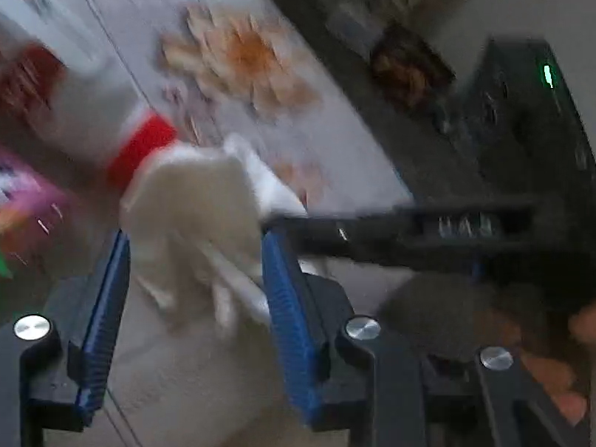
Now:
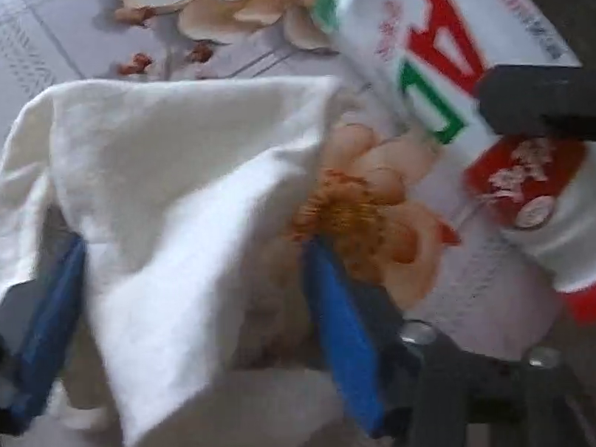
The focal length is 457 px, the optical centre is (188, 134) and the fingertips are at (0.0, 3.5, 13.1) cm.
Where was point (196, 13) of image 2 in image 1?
[206, 77]
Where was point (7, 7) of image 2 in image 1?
[88, 25]
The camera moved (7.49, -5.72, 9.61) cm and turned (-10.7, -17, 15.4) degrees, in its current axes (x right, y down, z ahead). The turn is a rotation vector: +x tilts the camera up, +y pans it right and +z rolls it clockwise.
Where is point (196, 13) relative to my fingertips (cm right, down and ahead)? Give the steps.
Match in image 1: (206, 77)
Lens distortion: small
Without the rotation = (206, 77) rotated by (10.7, 17, -15.4) degrees = (320, -40)
Shift in x = 320 − 196 = 124 px
Pixels from centre = 320 − 188 = 132 px
Depth = (focal length × move right − pixels from centre × move ahead) / shift = (457 × 7.49 − 132 × 9.61) / 124 = (3422.93 − 1268.52) / 124 = 2154.41 / 124 = 17.4 cm
Right of the camera = (x − centre x) × depth / focal length = (196 − 188) × 17.4 / 457 = 0.3 cm
Down from the camera = (y − centre y) × depth / focal length = (13 − 134) × 17.4 / 457 = -4.6 cm
From the fingertips = (right, down, depth) − fingertips = (0.3, -4.6, 17.4) − (0.0, 3.5, 13.1) = (0.3, -8.1, 4.3) cm
Is that point where the fingertips would close? no
